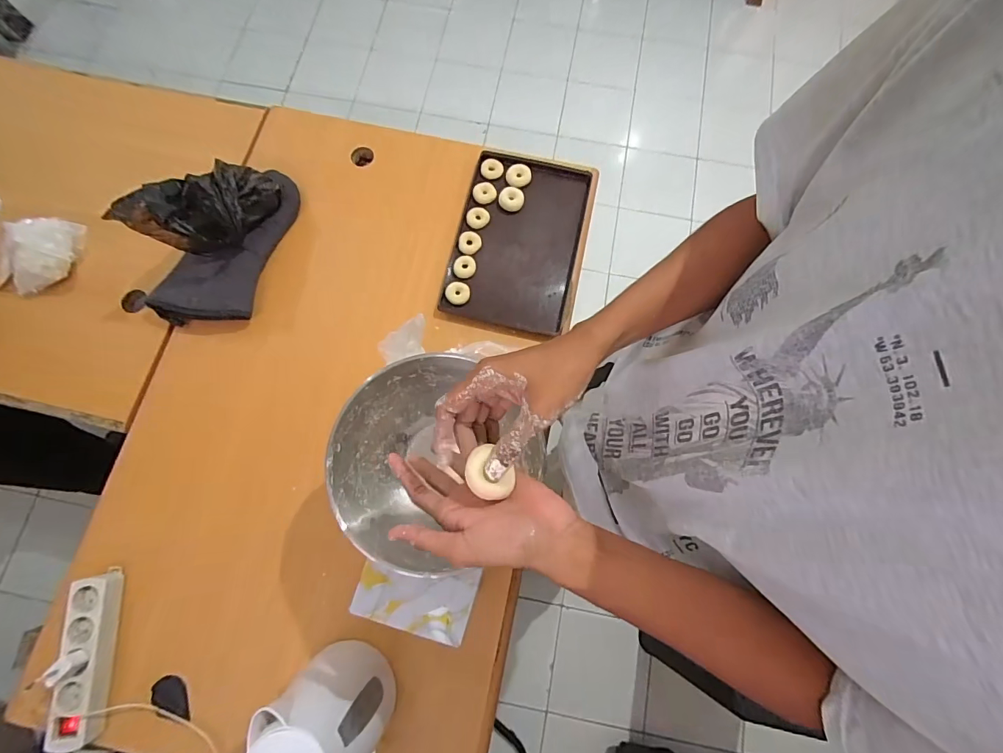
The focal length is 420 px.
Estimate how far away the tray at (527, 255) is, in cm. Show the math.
Edge pixels: (535, 158), (499, 329)
Physical size ≈ 35.3 cm
Size in the image = √((535 − 499)² + (329 − 158)²) = 175 px
Depth = focal length × physical size / size in the image = 420 × 35.3 / 175 = 84.7 cm
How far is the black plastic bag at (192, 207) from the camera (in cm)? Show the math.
Edge pixels: (128, 228), (273, 179)
Physical size ≈ 26.1 cm
Size in the image = √((273 − 128)² + (228 − 179)²) = 153 px
Depth = focal length × physical size / size in the image = 420 × 26.1 / 153 = 71.6 cm
